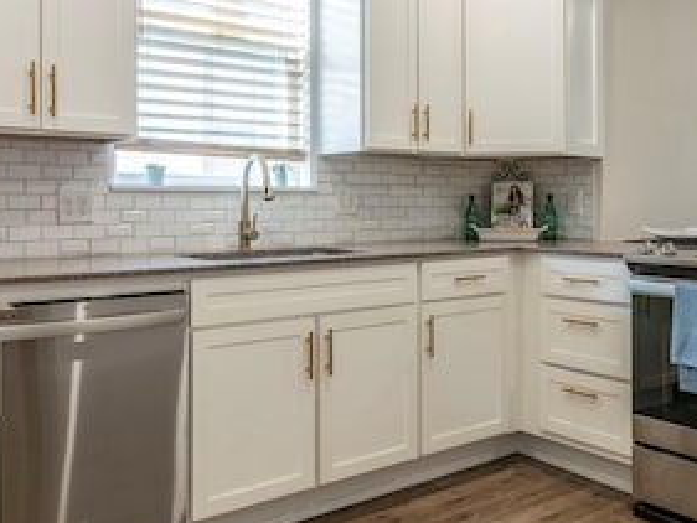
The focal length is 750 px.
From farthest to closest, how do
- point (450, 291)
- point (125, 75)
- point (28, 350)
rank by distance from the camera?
1. point (450, 291)
2. point (125, 75)
3. point (28, 350)

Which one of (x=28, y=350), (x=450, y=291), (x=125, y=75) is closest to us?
(x=28, y=350)

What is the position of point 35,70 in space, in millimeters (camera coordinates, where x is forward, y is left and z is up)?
(2351, 978, 605)

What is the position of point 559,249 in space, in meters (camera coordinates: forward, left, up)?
(3.13, -0.89, 0.06)

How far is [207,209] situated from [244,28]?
2.56 ft

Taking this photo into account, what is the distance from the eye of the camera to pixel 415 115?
331 centimetres

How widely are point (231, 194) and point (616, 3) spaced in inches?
84.7

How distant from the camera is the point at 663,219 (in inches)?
155

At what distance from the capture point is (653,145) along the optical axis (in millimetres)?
3862

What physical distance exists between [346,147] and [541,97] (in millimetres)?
966

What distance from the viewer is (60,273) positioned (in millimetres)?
2131

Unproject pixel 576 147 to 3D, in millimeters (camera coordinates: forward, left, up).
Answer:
(3458, -1074, 541)

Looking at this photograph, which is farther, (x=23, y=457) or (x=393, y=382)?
(x=393, y=382)

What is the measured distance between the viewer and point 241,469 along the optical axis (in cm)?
253

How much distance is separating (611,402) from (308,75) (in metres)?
1.88

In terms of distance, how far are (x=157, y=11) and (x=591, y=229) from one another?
2.25 metres

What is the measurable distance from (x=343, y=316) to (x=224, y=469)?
0.66 meters

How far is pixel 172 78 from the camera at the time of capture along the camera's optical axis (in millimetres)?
2949

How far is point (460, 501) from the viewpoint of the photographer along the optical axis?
293 centimetres

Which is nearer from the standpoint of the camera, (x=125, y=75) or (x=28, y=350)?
(x=28, y=350)

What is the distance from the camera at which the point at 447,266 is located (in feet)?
9.94

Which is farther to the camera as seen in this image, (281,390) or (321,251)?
(321,251)

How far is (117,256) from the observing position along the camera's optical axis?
2721 mm
